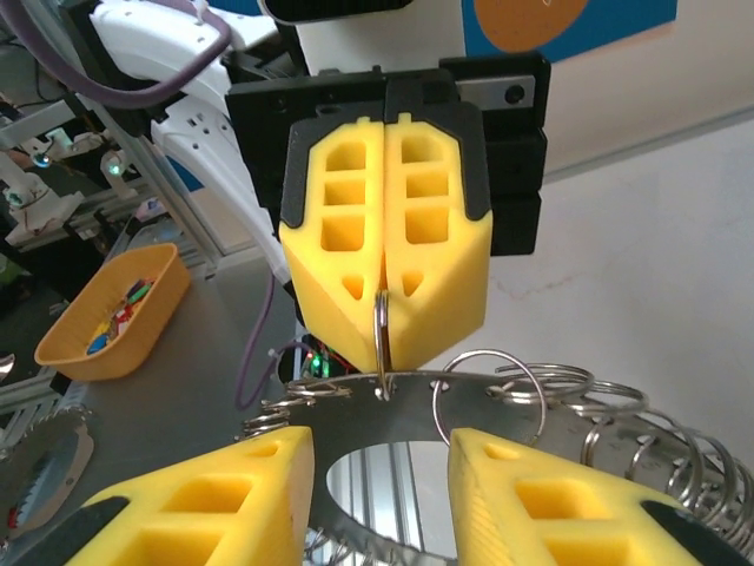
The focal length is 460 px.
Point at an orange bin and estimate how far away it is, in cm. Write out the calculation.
Location: (61, 350)
Edges: (70, 377), (176, 247)
Size in pixels = sqrt((176 - 70)**2 + (377 - 247)**2) = 168 px
Real size ~ 24.6 cm
Depth = focal length * real size / size in pixels = 460 * 24.6 / 168 = 67.4 cm
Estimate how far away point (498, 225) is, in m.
0.16
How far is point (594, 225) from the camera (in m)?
0.59
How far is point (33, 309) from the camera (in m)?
2.78
